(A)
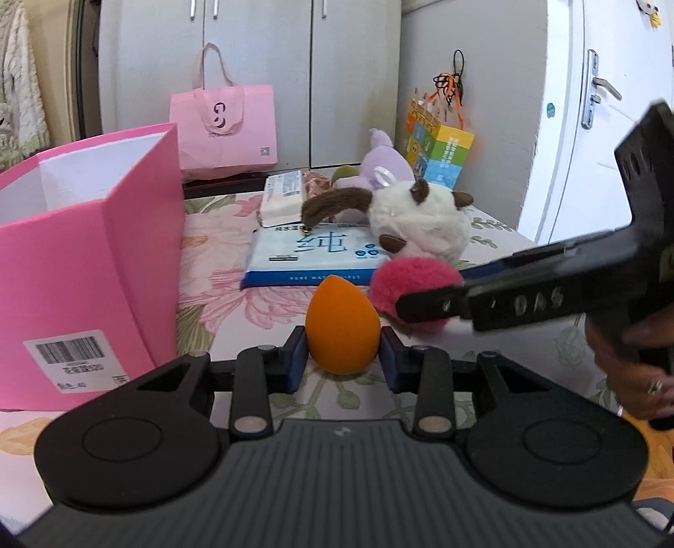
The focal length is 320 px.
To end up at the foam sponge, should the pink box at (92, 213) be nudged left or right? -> Right
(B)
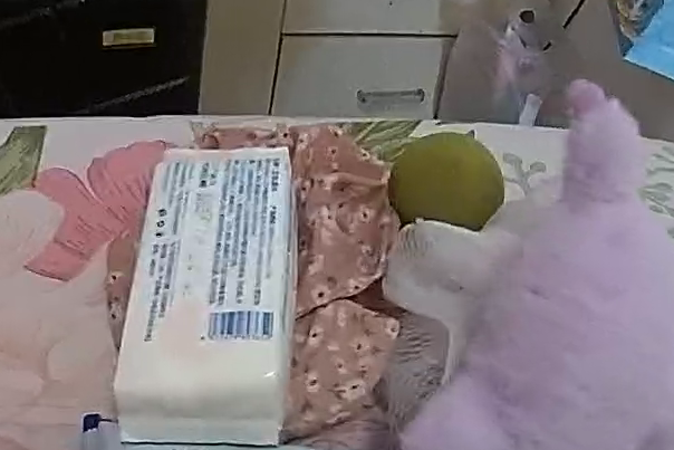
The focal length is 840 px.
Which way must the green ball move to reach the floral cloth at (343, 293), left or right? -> Left
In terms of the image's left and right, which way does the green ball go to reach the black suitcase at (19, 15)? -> Left
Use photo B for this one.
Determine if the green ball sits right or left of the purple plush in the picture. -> Left
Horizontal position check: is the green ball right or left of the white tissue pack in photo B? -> Right
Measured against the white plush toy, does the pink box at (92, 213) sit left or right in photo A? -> Left
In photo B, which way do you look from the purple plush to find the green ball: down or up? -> Up
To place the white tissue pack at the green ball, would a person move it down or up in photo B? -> Up
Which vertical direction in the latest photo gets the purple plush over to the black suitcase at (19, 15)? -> Up
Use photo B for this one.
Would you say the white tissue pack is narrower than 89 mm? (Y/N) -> Y
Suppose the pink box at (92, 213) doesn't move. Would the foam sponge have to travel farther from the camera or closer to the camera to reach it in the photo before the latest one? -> Closer
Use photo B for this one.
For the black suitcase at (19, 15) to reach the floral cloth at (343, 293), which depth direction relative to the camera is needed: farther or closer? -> Closer
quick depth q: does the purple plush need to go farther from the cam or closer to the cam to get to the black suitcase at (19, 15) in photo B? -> Farther
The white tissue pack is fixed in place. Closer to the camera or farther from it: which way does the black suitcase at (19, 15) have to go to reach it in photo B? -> Closer
